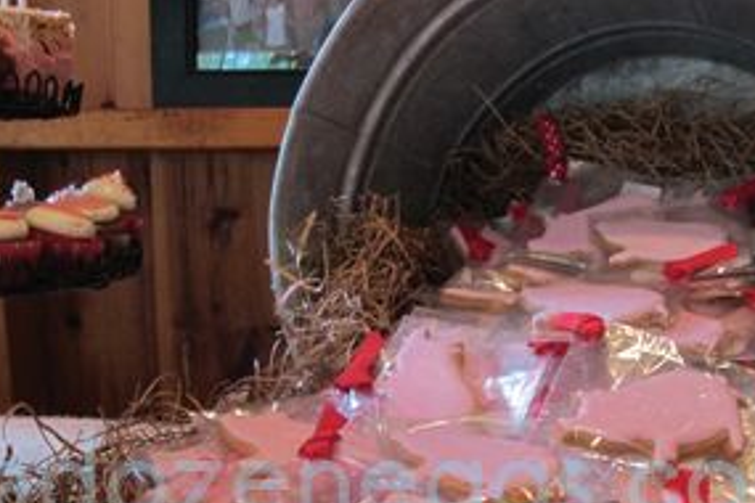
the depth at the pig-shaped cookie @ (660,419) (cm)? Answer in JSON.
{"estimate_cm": 86.8}
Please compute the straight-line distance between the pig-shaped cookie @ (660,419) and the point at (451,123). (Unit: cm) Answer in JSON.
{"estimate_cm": 35.0}
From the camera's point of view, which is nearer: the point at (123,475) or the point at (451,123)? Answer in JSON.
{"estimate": "point at (123,475)"}
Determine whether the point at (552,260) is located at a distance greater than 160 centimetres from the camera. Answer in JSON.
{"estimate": false}
